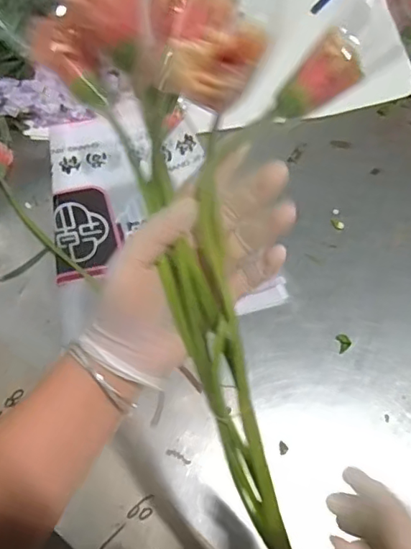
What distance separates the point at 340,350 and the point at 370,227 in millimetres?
191

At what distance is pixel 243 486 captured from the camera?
1.204ft

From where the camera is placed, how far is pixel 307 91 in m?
0.32

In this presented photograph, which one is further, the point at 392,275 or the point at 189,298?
the point at 392,275

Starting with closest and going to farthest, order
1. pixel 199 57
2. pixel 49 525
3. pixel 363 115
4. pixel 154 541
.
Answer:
pixel 199 57 → pixel 49 525 → pixel 154 541 → pixel 363 115

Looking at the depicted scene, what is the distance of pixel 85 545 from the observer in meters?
0.58

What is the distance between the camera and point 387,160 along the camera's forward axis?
0.83 meters

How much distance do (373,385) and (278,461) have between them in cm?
15.7

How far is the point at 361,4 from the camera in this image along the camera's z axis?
0.95 m

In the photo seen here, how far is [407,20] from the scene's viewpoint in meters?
0.94

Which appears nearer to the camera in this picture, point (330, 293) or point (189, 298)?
point (189, 298)

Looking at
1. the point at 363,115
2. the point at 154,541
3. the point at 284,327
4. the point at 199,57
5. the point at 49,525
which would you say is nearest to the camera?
the point at 199,57

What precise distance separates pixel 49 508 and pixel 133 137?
1.954ft

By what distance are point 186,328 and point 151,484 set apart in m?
0.33

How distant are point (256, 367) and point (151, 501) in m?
0.21

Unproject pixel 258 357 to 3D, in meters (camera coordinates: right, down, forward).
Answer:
(0.069, 0.110, 0.697)

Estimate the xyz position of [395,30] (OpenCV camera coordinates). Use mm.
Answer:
(306, -389, 940)

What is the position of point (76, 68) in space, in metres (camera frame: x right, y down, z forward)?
(-0.069, -0.108, 0.300)

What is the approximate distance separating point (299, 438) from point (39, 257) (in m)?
0.41

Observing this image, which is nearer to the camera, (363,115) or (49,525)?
(49,525)

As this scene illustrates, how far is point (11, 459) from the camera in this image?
0.33 m

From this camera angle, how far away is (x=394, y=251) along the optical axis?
2.506 feet

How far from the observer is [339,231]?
77.7 cm
